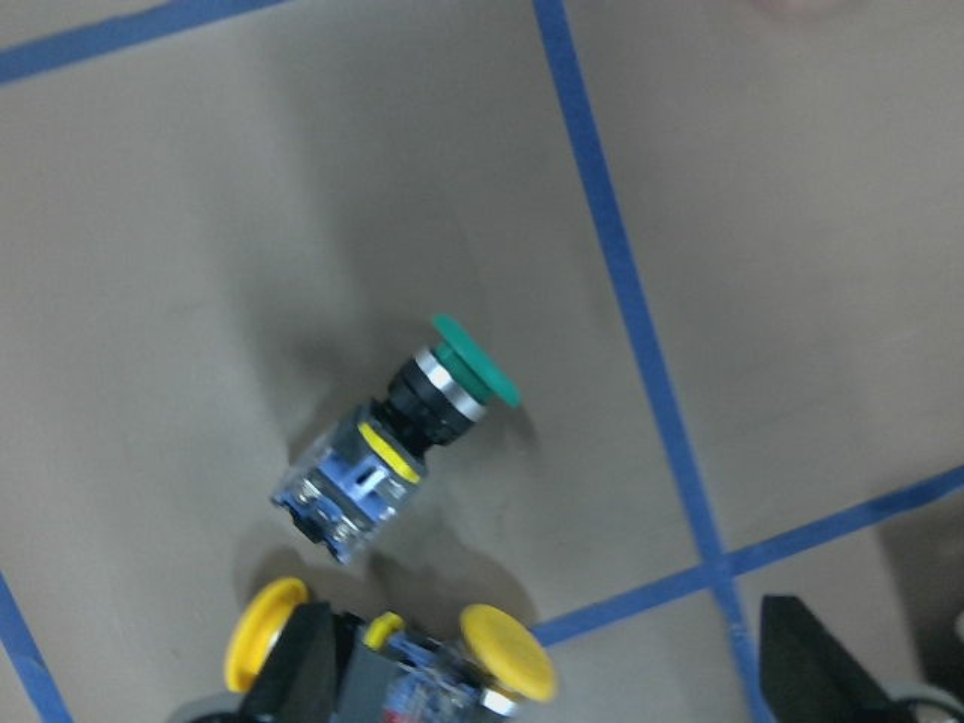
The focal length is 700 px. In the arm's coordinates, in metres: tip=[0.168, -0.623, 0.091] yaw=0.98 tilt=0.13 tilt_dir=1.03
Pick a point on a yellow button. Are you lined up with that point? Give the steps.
Yellow button: at (500, 640)
Spot straight below the gripper: (489, 495)
Gap right in the image ≈ 0.000 m
Gap up in the image ≈ -0.041 m
Image right, in the arm's axes = (cos(yaw), sin(yaw)) = (cos(0.98), sin(0.98)) = (0.557, 0.830)
Image up, in the arm's axes = (-sin(yaw), cos(yaw)) = (-0.830, 0.557)
Move = gap right * image right + gap up * image up = 0.000 * (0.557, 0.830) + (-0.041) * (-0.830, 0.557) = (0.034, -0.023) m
Goal = tip + move = (0.168, -0.623) + (0.034, -0.023) = (0.202, -0.646) m
Length of the move = sqrt(0.034^2 + (-0.023)^2) = 0.041 m
Lined up (within 0.02 m)? 0.041 >= 0.02, so no
